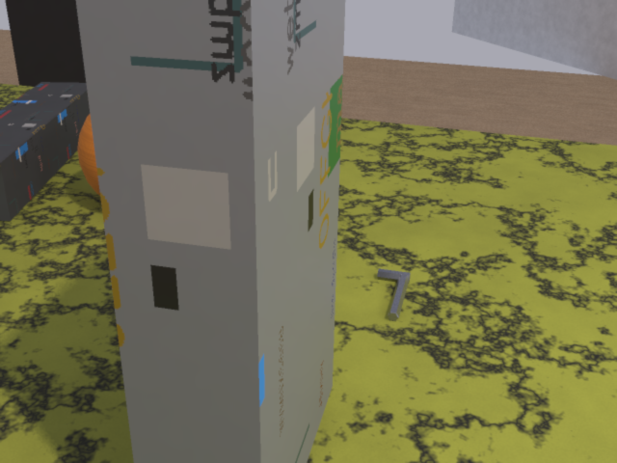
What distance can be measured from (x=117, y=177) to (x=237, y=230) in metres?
0.030

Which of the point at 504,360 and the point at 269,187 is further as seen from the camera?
the point at 504,360

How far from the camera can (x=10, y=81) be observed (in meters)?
4.133

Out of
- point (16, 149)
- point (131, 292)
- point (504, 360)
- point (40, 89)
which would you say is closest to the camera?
point (131, 292)

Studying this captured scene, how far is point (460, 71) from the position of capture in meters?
4.504

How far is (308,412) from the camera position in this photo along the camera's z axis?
0.814 ft

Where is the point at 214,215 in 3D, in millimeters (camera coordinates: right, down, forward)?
(-21, -4, 158)

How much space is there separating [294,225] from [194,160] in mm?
47

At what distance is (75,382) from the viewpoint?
0.297m

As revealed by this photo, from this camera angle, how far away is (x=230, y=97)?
0.145 meters

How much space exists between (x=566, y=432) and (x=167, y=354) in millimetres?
172

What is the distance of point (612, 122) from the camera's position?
3544 millimetres

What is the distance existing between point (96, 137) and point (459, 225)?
32.0cm

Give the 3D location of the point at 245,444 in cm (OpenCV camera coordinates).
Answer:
(-1.7, 5.6, 18.5)

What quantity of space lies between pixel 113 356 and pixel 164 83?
7.71 inches

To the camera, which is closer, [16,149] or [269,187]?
[269,187]

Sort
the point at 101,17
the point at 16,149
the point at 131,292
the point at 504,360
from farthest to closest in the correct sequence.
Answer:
the point at 16,149, the point at 504,360, the point at 131,292, the point at 101,17

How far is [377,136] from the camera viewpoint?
23.71 inches

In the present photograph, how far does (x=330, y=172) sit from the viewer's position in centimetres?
23.6

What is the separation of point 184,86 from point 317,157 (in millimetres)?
73

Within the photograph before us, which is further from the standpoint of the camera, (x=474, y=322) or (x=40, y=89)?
(x=40, y=89)

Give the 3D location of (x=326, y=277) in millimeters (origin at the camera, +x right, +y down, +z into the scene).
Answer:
(6, 16, 251)

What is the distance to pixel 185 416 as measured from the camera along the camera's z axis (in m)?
0.186
